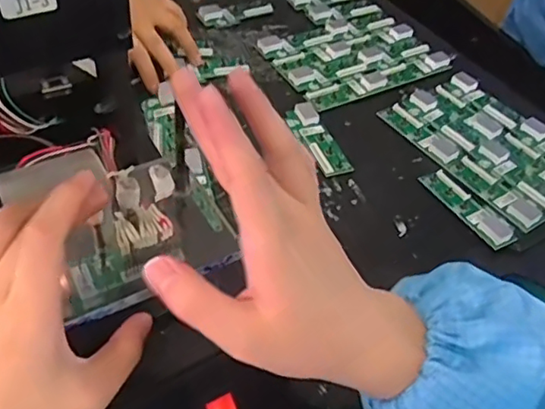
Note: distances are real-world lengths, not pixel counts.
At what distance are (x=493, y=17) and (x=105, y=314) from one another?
229.8cm

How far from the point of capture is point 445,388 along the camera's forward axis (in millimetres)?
272

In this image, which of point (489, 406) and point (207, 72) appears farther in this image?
point (207, 72)

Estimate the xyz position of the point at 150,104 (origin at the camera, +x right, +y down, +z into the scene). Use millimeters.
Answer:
(-127, -104, 597)

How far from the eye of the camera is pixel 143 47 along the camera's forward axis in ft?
1.93

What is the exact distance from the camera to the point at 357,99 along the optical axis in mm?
637

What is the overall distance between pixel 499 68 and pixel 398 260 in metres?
0.80

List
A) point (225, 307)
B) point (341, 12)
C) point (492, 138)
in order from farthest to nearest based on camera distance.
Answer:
point (341, 12), point (492, 138), point (225, 307)

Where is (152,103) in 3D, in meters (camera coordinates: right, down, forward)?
(-0.125, -0.105, 0.597)

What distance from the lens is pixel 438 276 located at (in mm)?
329

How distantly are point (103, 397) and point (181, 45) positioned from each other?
44.6 centimetres

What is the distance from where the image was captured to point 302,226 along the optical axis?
0.889ft

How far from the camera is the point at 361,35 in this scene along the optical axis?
721 millimetres

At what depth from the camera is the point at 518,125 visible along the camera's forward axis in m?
0.62

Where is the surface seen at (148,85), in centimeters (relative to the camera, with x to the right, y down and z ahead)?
(-13.0, -12.5, 59.9)

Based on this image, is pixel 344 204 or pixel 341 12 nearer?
pixel 344 204

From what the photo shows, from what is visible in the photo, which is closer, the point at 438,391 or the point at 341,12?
the point at 438,391

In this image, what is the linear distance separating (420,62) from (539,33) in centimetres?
42.8

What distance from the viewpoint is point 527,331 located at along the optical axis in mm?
280

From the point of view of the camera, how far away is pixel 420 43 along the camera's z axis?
28.42 inches

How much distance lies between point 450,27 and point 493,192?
77.5 centimetres

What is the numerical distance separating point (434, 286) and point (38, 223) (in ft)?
0.69

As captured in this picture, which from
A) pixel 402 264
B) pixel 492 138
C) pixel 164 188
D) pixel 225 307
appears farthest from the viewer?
pixel 492 138
